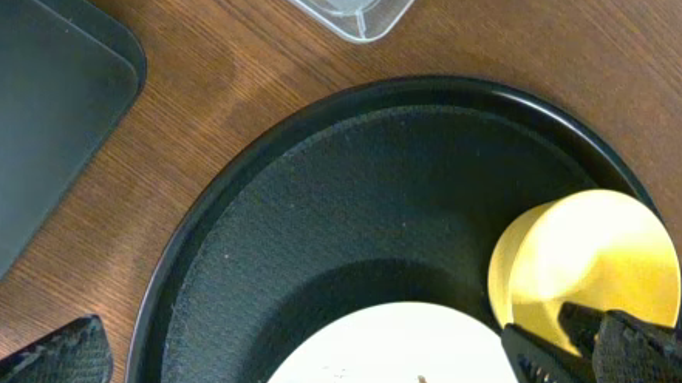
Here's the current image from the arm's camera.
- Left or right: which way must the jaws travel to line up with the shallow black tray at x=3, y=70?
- Left.
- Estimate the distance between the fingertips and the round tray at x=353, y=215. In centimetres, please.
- 21.2 centimetres.
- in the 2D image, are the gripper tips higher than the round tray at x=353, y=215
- No.
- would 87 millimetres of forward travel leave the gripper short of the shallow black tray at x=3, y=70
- Yes.
